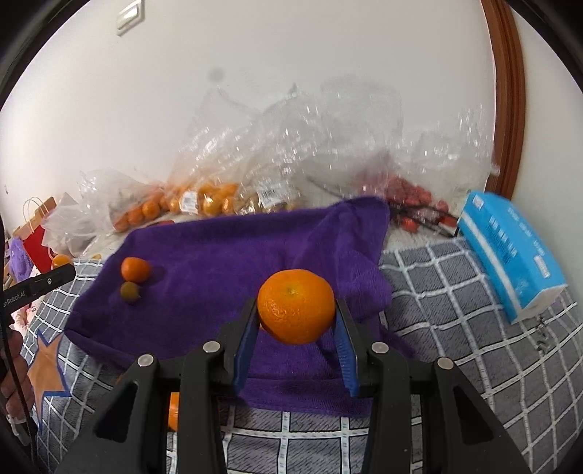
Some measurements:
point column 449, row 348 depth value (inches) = 6
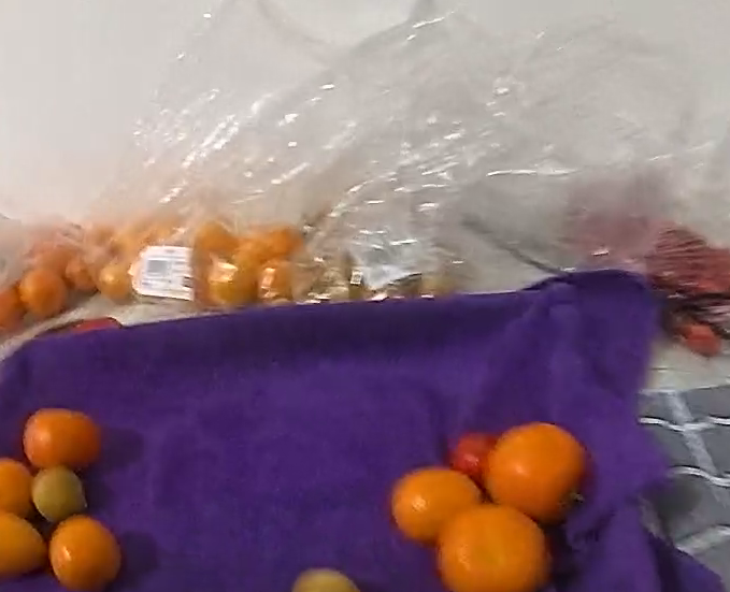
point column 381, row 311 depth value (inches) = 15
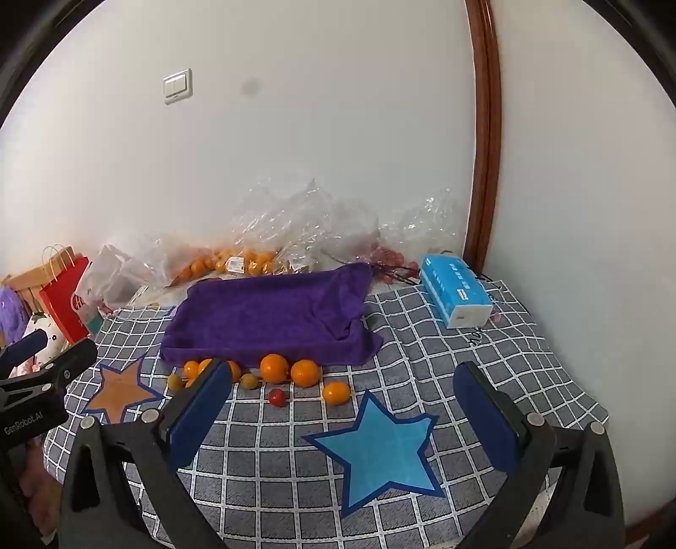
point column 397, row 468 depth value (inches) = 9
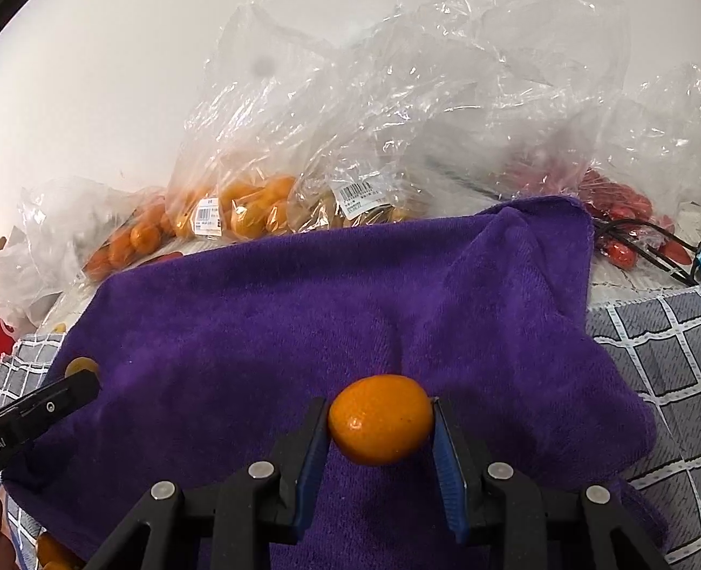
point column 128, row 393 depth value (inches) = 7
